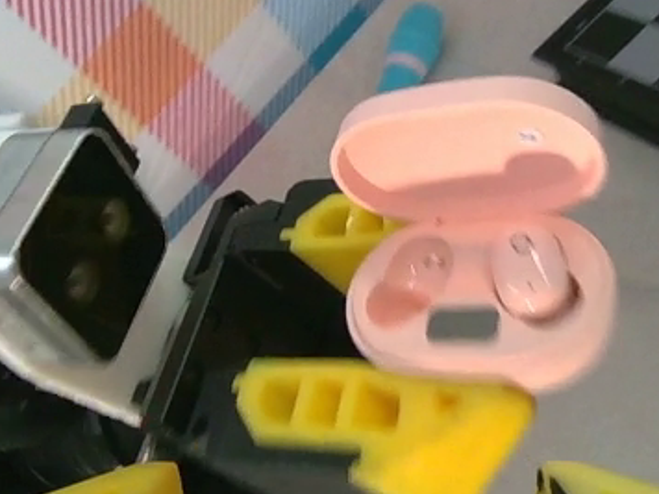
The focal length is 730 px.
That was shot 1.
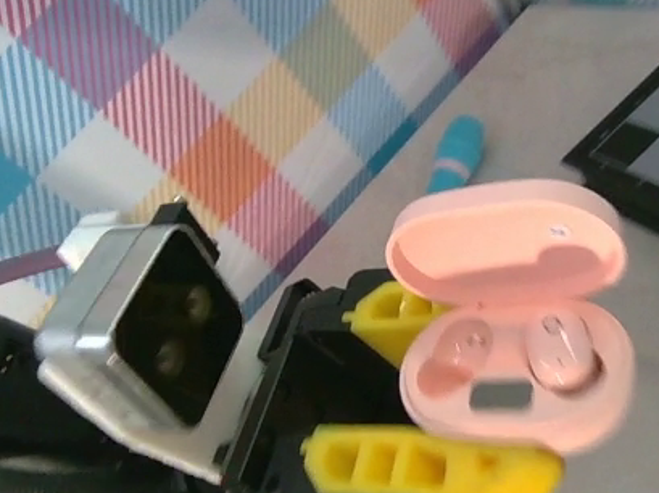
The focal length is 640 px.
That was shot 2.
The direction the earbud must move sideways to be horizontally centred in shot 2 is left.
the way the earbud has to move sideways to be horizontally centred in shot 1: left.
